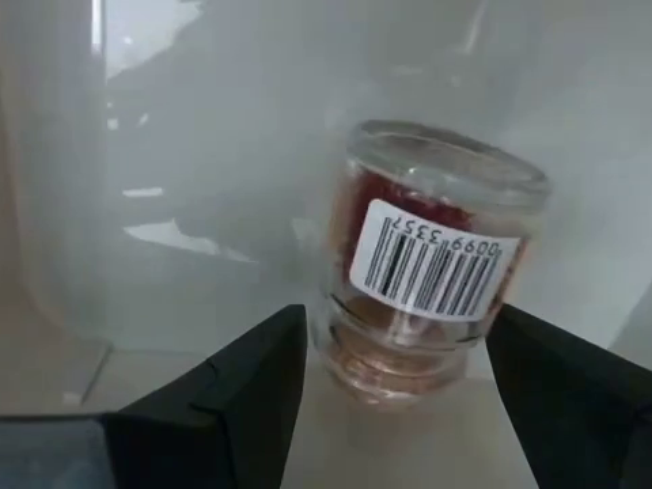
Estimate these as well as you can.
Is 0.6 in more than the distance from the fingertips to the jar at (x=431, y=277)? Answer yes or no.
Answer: No.
